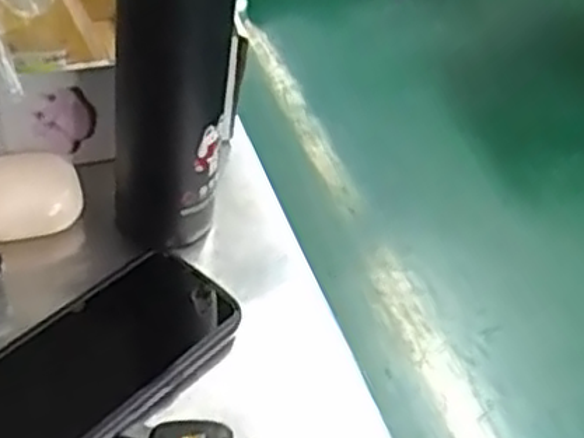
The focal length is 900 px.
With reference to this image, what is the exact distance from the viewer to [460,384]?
0.54m

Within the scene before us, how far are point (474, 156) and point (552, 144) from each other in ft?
0.21

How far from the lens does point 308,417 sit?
493 millimetres

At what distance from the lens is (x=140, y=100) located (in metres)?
0.50

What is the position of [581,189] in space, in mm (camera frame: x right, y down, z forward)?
(214, -22, 677)

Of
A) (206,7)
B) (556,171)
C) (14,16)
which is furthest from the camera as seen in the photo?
(556,171)

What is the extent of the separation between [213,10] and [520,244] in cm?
30.1

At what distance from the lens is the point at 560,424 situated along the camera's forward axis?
0.53m

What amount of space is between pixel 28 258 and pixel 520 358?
1.024 ft

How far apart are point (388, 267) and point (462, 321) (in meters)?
0.06

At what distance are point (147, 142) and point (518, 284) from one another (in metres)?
0.27

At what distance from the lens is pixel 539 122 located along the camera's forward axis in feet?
2.38

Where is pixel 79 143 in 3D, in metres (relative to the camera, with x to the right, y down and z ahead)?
(-0.140, -0.050, 0.583)

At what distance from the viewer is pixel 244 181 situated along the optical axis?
0.62m

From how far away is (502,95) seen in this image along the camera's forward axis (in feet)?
2.45

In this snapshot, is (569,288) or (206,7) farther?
(569,288)

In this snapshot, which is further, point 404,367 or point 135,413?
point 404,367

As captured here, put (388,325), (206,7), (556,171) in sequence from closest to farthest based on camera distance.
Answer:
(206,7) < (388,325) < (556,171)

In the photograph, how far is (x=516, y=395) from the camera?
54.5 centimetres

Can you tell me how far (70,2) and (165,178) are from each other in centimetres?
12.4

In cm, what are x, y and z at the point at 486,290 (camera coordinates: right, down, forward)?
(12.8, 4.7, 60.2)

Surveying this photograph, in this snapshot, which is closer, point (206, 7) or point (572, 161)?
point (206, 7)

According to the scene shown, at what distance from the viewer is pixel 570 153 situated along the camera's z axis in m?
0.70
